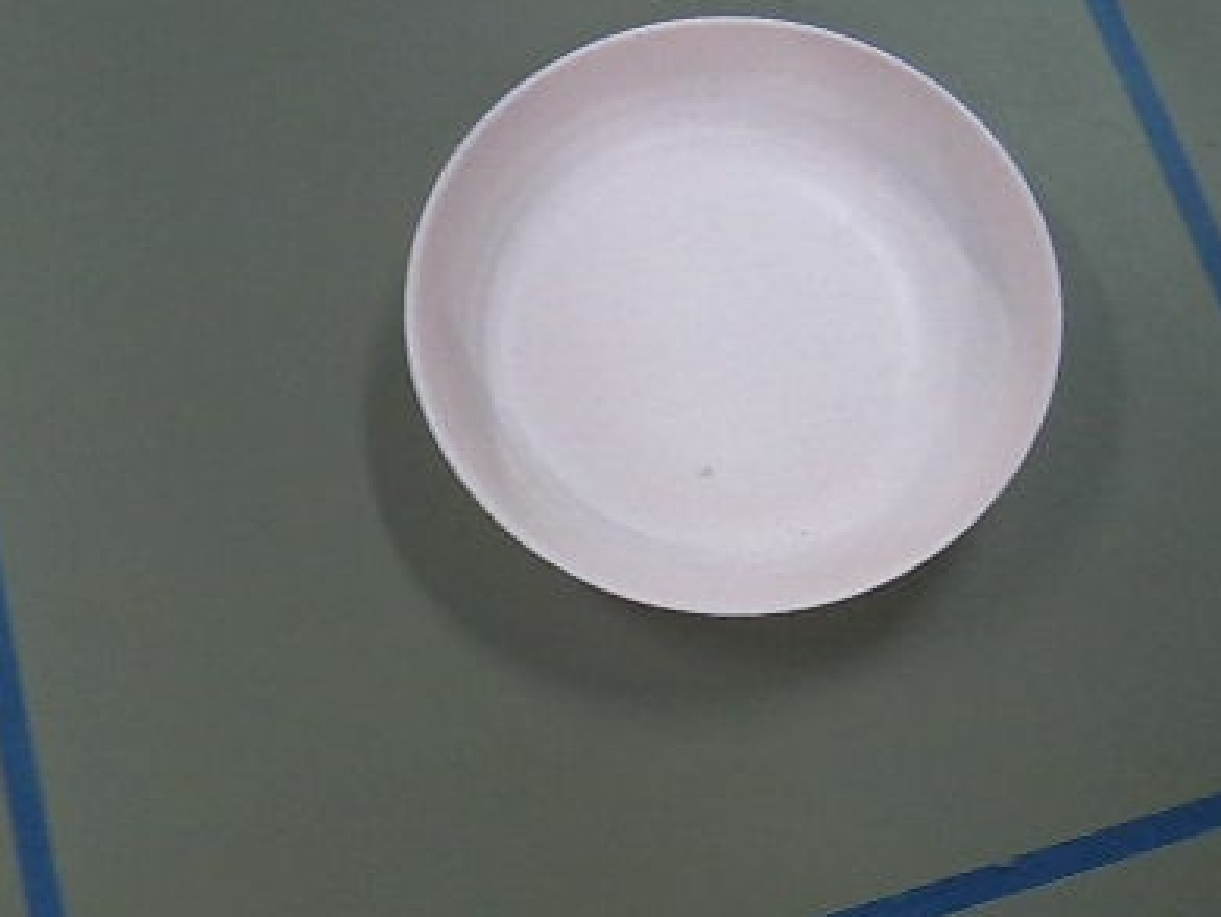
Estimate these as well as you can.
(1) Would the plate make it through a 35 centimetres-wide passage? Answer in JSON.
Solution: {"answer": true}
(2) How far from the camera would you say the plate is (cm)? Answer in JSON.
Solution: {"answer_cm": 47.2}
